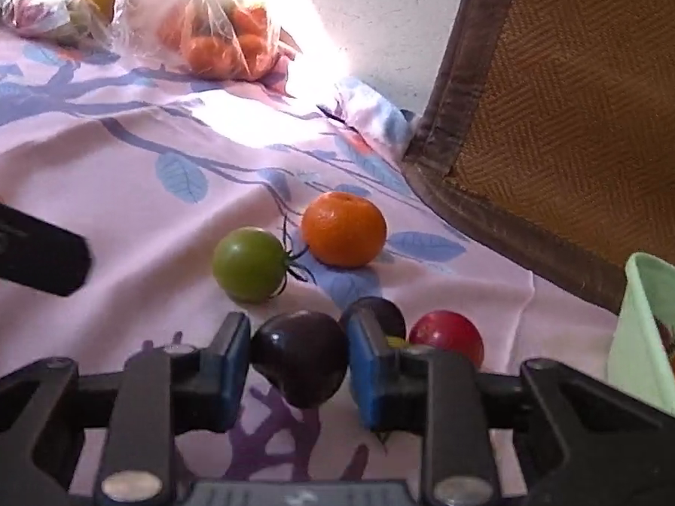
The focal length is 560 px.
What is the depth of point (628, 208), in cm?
35.6
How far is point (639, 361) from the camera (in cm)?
19.6
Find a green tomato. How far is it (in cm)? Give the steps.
Position in the image: (248, 258)
Edges: (212, 265), (288, 265)
Apparent size = 288 − 212 = 76 px
Actual size ≈ 2.8 cm
Depth = focal length × actual size ÷ apparent size = 560 × 2.8 ÷ 76 = 20.6 cm
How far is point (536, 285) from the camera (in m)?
0.30
